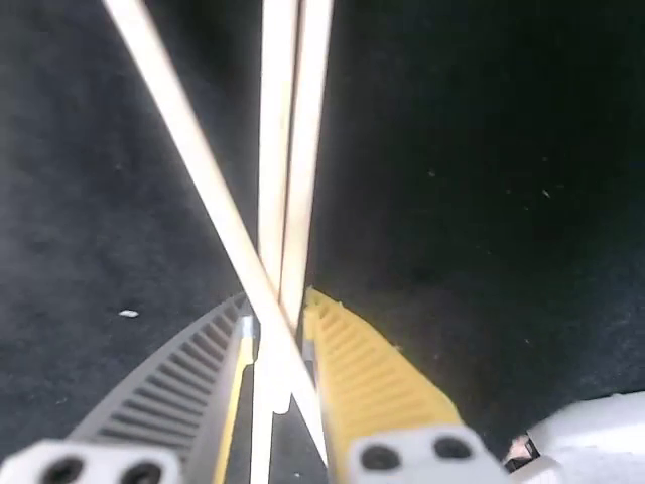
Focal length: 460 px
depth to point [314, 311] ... 12.3 centimeters
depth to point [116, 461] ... 6.9 centimeters
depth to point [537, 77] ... 12.2 centimeters
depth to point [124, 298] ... 14.9 centimeters
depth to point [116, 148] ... 12.7 centimeters
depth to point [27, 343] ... 15.6 centimeters
